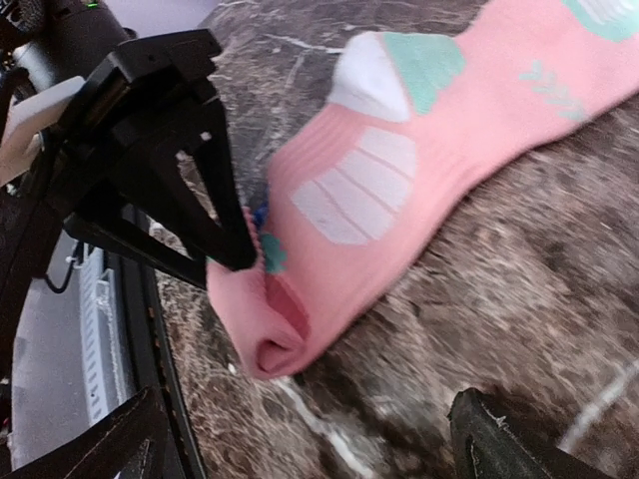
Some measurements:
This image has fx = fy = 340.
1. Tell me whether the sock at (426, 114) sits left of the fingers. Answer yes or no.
no
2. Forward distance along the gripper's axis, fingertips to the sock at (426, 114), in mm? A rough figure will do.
roughly 77 mm
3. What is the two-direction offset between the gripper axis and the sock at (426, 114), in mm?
right by 47 mm / up by 78 mm
